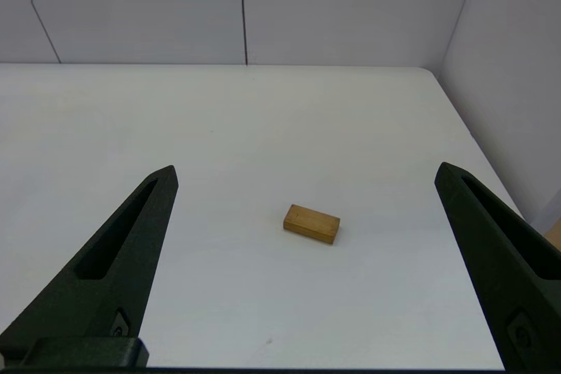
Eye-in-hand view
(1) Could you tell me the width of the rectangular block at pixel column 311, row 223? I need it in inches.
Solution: roughly 1.2 inches
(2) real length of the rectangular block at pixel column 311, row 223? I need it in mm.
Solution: roughly 57 millimetres
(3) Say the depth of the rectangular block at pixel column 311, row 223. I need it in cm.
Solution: roughly 35.5 centimetres
